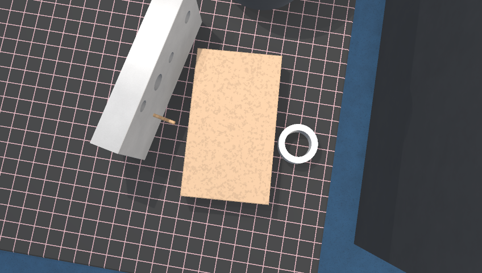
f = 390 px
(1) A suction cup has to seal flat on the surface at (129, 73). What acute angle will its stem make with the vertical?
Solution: 0 deg
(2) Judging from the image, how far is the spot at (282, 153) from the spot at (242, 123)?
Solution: 60 mm
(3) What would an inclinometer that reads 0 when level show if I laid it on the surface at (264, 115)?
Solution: 0 deg
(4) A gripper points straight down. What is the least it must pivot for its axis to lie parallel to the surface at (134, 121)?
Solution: 1 deg
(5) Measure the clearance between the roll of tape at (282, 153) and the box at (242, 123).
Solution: 6 mm
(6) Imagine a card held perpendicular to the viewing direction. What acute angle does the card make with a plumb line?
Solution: 83 deg
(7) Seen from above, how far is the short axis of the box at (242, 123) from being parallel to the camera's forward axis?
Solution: 84 deg
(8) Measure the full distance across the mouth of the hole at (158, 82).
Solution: 19 mm
